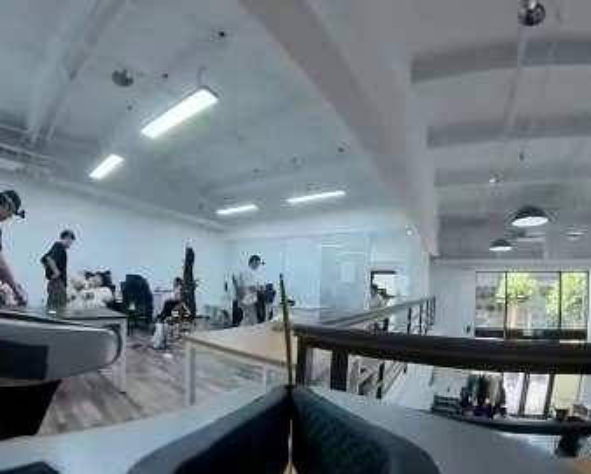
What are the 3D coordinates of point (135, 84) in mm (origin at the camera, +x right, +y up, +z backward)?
(-2154, 2107, -3035)

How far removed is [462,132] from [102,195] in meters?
6.781

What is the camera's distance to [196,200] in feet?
20.435

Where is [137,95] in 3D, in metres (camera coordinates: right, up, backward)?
(-2.250, 2.071, -3.250)

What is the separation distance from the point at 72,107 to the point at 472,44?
5.484 metres

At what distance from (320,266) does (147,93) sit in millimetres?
4561

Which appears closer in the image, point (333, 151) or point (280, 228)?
point (333, 151)

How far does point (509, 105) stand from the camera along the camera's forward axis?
294.1 centimetres

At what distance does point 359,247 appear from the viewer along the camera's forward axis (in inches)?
220.46

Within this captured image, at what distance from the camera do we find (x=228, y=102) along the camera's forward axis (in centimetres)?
359.7

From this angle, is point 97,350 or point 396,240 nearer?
point 97,350

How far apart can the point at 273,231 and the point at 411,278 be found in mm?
3305

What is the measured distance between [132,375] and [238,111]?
385.8cm

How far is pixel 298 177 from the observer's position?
19.227 ft

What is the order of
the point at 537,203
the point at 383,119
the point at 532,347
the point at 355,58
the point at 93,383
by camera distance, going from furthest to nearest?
the point at 537,203 → the point at 93,383 → the point at 383,119 → the point at 355,58 → the point at 532,347

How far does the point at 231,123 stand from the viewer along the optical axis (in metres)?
4.117

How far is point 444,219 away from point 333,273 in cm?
296.3

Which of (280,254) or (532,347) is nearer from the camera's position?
(532,347)

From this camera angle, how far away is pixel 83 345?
0.403 ft

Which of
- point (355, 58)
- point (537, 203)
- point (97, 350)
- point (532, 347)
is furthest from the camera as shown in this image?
point (537, 203)

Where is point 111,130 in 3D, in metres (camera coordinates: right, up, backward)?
(-3.263, 1.956, -4.010)

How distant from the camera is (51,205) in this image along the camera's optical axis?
4032 mm

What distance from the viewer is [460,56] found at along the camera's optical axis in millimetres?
2485
